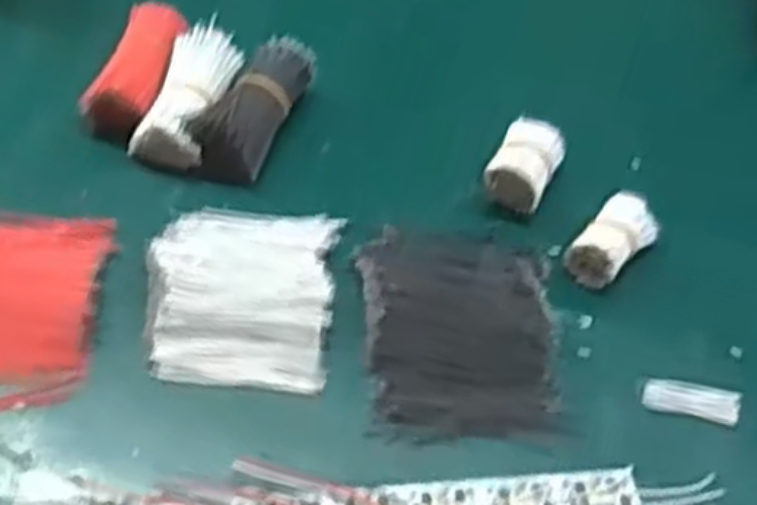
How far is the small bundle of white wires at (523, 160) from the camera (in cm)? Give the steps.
Edge pixels: (546, 121), (500, 208)
True size ≈ 5.5 cm
Size in the image = √((546 − 500)² + (208 − 121)²) = 98 px
Focal length ≈ 1070 px
Distance from the camera = focal length × true size ÷ size in the image = 1070 × 5.5 ÷ 98 = 60.1 cm
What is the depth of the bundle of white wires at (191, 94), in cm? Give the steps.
Edge pixels: (213, 17), (150, 165)
True size ≈ 9.6 cm
Size in the image = √((213 − 150)² + (165 − 17)²) = 161 px
Distance from the camera = focal length × true size ÷ size in the image = 1070 × 9.6 ÷ 161 = 63.8 cm
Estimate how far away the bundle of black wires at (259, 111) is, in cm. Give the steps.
Edge pixels: (288, 37), (207, 180)
True size ≈ 9.7 cm
Size in the image = √((288 − 207)² + (180 − 37)²) = 164 px
Distance from the camera = focal length × true size ÷ size in the image = 1070 × 9.7 ÷ 164 = 63.3 cm
